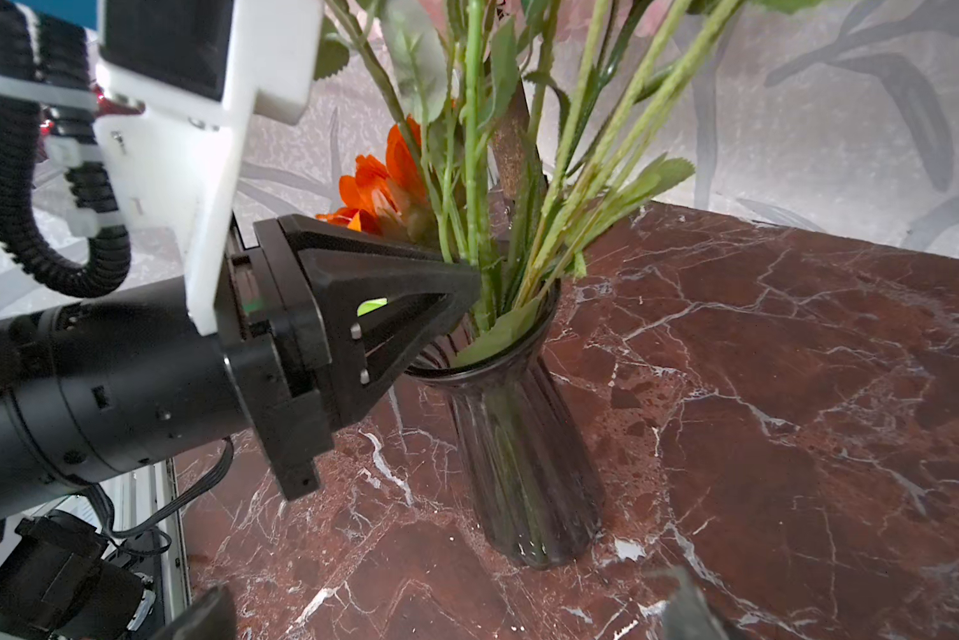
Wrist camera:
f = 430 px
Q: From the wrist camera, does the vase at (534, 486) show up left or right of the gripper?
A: right
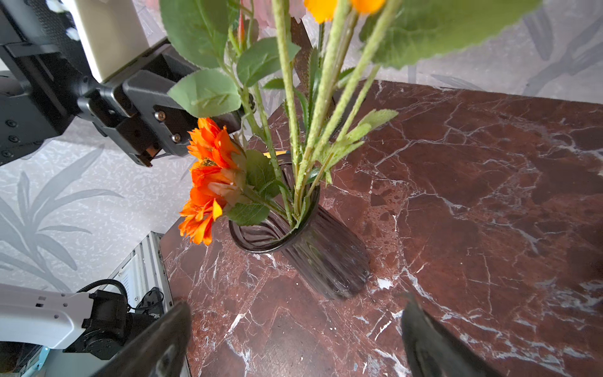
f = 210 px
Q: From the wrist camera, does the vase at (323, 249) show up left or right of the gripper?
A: right
